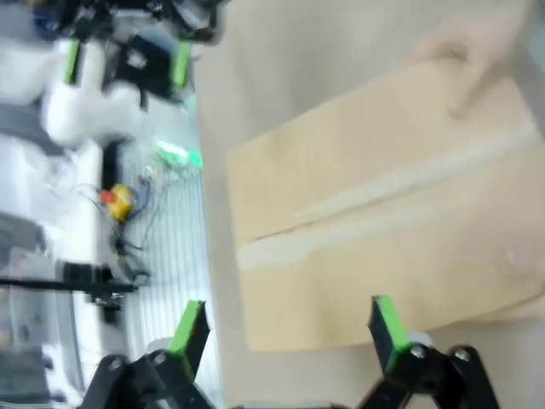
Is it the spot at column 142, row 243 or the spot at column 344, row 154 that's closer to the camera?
The spot at column 344, row 154.
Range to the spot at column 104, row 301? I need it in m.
0.754 meters.
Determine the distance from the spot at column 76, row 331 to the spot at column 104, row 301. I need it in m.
0.193 meters.
